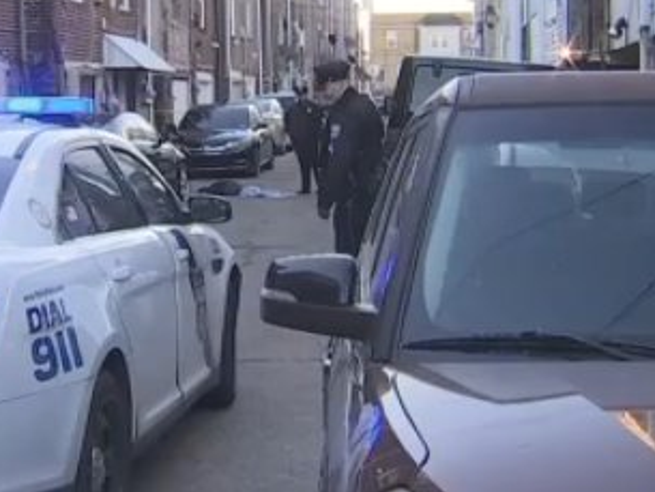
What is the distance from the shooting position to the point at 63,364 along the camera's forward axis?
439cm

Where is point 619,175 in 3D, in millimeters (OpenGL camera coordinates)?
(672, 167, -3296)

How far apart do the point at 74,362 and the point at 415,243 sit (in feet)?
5.67

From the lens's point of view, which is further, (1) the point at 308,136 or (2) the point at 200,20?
(2) the point at 200,20

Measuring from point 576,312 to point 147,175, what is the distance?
3.73 meters

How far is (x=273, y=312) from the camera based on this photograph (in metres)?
3.23

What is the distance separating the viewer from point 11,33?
72.8 ft

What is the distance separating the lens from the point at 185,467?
6152 mm

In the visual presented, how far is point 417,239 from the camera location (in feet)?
10.3

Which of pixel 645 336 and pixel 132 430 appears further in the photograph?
pixel 132 430

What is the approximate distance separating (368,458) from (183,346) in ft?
12.1

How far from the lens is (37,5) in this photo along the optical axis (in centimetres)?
2452

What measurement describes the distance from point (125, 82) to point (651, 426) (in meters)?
29.0

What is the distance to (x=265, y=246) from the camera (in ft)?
48.5

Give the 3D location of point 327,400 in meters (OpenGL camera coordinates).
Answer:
(0.00, -0.46, -4.16)

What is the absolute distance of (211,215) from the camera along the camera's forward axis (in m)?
6.86

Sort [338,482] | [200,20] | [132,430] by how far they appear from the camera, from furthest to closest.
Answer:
[200,20], [132,430], [338,482]

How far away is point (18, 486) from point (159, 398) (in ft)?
5.09

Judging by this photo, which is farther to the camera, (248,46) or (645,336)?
(248,46)

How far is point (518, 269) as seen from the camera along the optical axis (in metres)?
3.12

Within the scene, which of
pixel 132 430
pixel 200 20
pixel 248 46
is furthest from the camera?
pixel 248 46

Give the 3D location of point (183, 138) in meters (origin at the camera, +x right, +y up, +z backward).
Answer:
(-2.62, 1.95, -24.99)

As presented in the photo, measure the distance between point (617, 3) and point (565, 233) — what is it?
1467 cm
